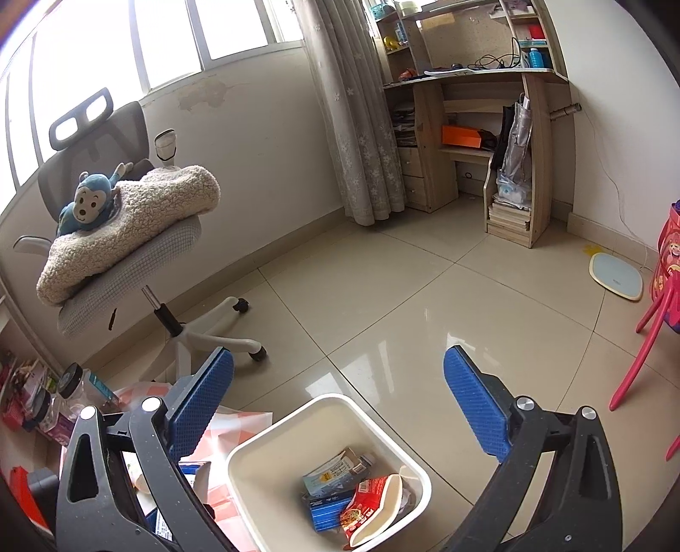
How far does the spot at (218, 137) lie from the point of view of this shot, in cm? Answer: Estimated at 100.8 cm.
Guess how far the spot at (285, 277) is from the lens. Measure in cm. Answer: 118.9 cm from the camera.
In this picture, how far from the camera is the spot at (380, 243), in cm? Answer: About 121.1 cm.
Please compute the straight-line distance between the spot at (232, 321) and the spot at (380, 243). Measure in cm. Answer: Around 74.7 cm, point to point.
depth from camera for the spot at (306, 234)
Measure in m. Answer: The spot at (306, 234) sits about 1.420 m away.
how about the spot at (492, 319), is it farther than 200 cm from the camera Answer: No.
